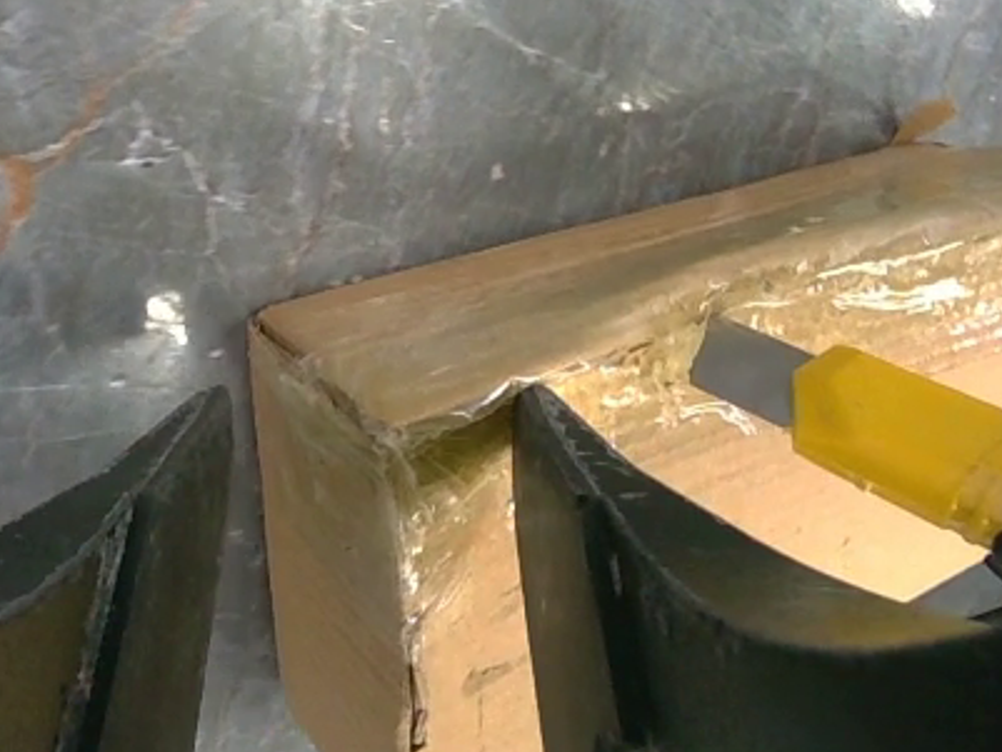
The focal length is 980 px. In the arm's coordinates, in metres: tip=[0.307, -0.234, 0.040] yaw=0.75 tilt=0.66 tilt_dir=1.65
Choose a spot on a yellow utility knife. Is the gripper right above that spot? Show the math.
Yellow utility knife: at (933, 448)
Spot straight below the gripper: (368, 410)
Gap right in the picture ~ 0.061 m
Gap up in the picture ~ 0.003 m
Picture right, in the arm's axes = (cos(yaw), sin(yaw)) = (cos(0.75), sin(0.75)) = (0.732, 0.682)
Picture up, in the arm's axes = (-sin(yaw), cos(yaw)) = (-0.682, 0.732)
Move = gap right * picture right + gap up * picture up = 0.061 * (0.732, 0.682) + 0.003 * (-0.682, 0.732) = (0.043, 0.044) m
New position = tip + move = (0.307, -0.234) + (0.043, 0.044) = (0.350, -0.190) m
Distance to move = sqrt(0.043**2 + 0.044**2) = 0.062 m
Lined up (within 0.02 m)? 0.062 >= 0.02, so no
